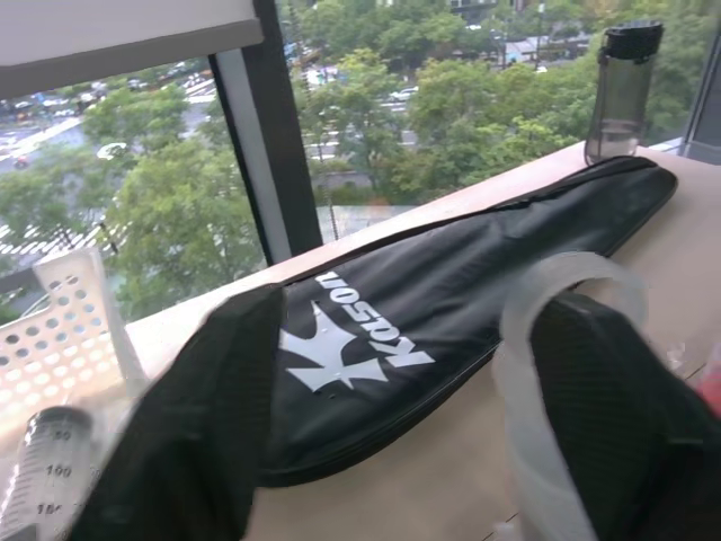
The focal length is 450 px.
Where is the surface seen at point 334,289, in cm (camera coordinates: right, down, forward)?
(-3.0, 1.3, 42.7)

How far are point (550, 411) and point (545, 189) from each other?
493 millimetres

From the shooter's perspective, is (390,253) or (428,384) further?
(390,253)

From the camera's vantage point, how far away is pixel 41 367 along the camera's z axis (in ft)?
1.066

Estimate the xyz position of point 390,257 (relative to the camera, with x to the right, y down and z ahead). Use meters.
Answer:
(0.025, -0.017, 0.453)

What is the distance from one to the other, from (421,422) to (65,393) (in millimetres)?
276

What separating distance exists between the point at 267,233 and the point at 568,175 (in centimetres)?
52.5

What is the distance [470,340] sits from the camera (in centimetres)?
36.9

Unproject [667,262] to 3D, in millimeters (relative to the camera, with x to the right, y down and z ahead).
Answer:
(306, -13, 454)

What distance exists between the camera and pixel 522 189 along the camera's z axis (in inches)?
22.08

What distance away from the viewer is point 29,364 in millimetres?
319

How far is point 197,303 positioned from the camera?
0.450m

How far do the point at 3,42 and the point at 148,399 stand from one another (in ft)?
1.458

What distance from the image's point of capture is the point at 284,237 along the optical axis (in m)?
0.756

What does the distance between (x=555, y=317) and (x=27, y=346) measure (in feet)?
1.177

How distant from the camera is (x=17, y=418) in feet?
1.072

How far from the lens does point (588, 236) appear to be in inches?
18.35

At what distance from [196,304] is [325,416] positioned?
0.203 metres

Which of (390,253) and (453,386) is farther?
(390,253)

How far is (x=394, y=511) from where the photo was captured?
0.285m

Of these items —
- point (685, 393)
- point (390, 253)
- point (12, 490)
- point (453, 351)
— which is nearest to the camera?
point (685, 393)

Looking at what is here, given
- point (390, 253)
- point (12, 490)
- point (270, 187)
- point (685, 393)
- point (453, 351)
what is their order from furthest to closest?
point (270, 187) → point (390, 253) → point (453, 351) → point (12, 490) → point (685, 393)

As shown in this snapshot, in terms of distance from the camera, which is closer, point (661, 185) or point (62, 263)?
point (62, 263)
